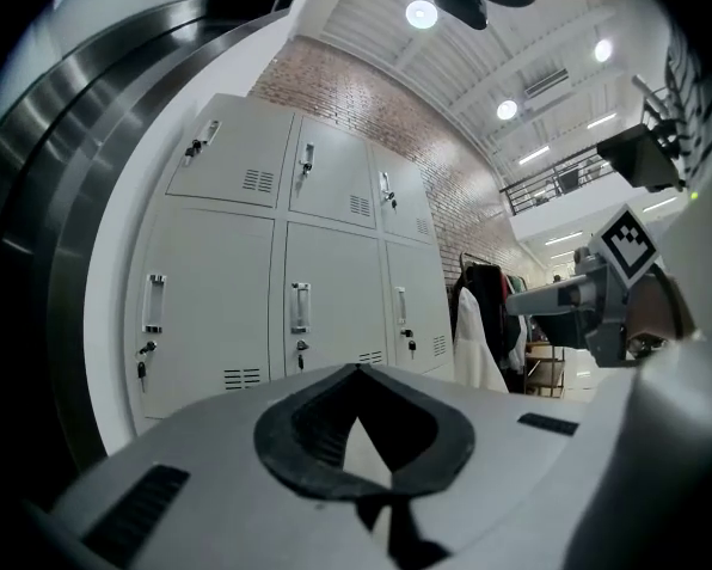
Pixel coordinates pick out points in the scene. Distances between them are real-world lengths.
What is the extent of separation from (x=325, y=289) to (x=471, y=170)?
3.89m

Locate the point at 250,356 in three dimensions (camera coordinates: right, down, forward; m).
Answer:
(-0.199, 0.136, 0.299)

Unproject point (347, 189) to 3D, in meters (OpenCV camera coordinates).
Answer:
(-0.026, -0.285, 0.497)

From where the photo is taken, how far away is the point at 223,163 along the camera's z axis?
1.053 ft

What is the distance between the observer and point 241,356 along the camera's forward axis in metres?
0.29

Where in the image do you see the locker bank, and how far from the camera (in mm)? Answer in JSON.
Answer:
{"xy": [293, 255], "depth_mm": 381}

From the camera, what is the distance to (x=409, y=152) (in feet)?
5.12

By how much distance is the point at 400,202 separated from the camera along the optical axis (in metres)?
0.62

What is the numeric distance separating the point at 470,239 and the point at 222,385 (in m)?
2.36

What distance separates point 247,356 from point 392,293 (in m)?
0.39

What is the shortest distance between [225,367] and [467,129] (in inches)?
229.97

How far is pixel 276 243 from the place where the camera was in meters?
0.37

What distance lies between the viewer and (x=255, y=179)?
0.36 m

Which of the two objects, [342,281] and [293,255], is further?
[342,281]

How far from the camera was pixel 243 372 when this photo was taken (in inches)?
11.26

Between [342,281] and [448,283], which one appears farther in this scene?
[448,283]

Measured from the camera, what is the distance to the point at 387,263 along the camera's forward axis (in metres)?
0.52

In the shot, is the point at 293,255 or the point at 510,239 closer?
the point at 293,255
